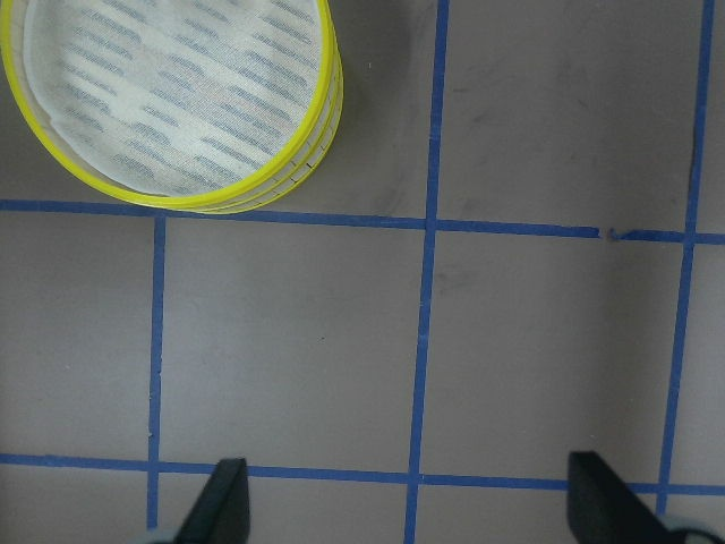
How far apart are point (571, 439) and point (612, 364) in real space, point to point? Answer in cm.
approx 8.0 centimeters
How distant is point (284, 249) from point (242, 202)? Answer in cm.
Around 8.9 centimeters, point to point.
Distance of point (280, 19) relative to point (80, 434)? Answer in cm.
I get 40.9 centimeters.
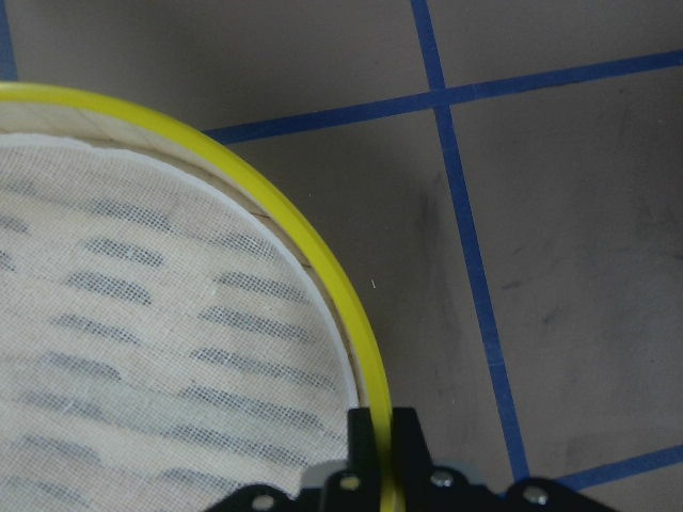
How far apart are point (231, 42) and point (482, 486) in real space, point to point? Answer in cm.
approx 26.6 centimeters
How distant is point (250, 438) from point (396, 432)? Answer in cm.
Around 9.8 centimeters, point to point.
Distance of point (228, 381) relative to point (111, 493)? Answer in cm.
I get 7.0 centimeters.
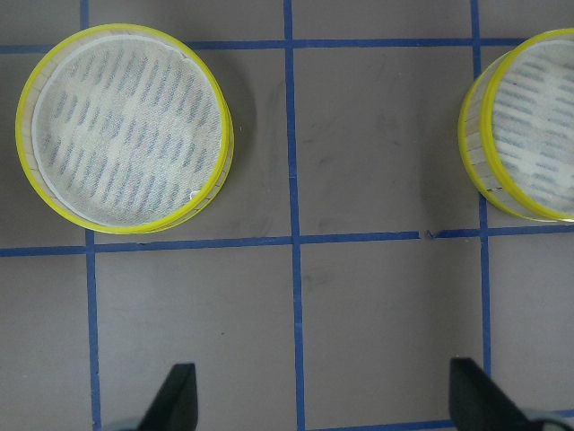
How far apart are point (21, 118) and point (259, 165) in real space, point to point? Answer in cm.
approx 25.3 centimeters
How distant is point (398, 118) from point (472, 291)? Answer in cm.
Around 23.5 centimeters, point to point.
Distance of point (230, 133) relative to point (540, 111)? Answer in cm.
I get 37.1 centimeters.
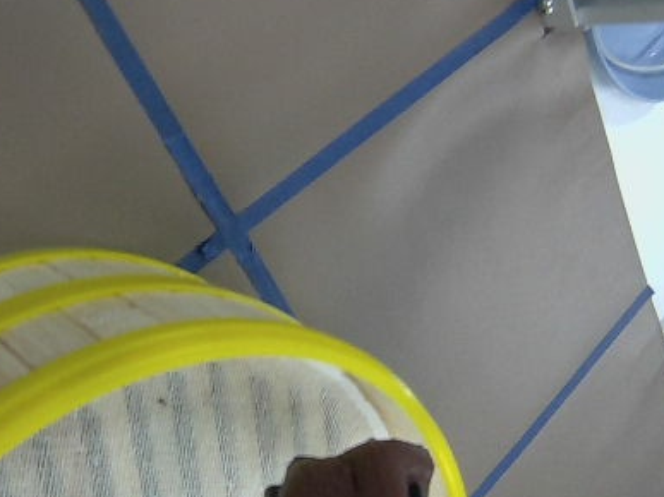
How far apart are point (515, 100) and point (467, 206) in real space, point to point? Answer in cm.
approx 6.3 centimeters
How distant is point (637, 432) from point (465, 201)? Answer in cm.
Around 25.8 centimeters, point to point.
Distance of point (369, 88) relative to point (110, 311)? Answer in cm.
I get 19.3 centimeters.
